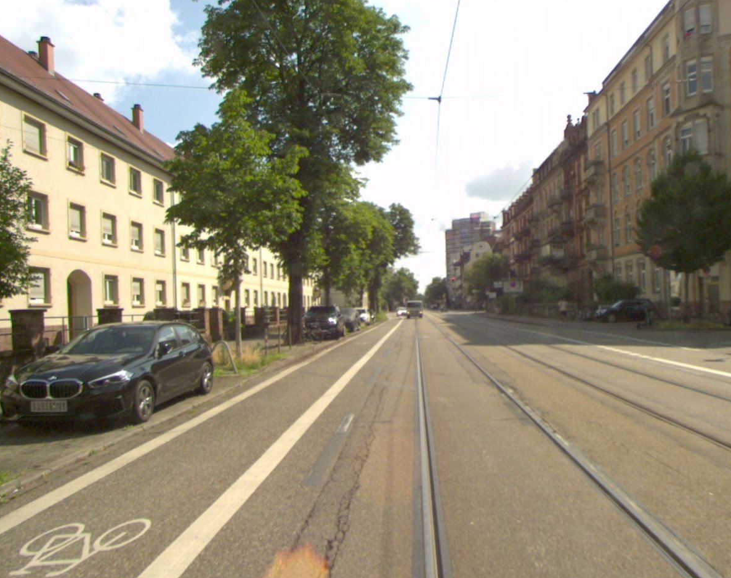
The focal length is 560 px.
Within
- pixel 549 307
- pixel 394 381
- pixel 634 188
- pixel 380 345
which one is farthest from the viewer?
pixel 549 307

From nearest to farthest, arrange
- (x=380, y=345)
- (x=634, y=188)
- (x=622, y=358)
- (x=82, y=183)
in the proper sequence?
(x=622, y=358), (x=380, y=345), (x=82, y=183), (x=634, y=188)

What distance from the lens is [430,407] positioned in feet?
29.7

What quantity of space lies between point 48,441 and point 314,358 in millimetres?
11180

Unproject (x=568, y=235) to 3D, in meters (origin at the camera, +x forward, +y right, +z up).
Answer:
(60.82, 22.84, 5.83)

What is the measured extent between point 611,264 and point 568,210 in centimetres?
1509

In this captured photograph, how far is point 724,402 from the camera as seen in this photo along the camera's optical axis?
8129 millimetres

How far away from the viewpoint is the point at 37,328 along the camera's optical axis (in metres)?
13.9

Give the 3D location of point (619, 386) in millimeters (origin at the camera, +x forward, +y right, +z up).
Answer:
(10148, 4846, -1844)

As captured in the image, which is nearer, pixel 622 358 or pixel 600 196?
pixel 622 358

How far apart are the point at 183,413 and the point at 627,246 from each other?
137ft

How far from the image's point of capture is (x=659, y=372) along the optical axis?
11763 millimetres

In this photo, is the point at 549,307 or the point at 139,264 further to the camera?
the point at 549,307

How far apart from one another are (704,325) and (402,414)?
83.8ft

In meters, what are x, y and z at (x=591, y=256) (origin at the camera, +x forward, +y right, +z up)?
(49.66, 20.89, 2.92)

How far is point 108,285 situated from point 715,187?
3017cm

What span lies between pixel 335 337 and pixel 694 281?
2268 centimetres

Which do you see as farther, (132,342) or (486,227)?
(486,227)

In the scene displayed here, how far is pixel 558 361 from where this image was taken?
14.7m

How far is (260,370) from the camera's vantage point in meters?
14.7

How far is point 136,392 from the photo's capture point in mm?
8223

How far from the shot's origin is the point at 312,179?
1977 centimetres

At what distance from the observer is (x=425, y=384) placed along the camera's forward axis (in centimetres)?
1170
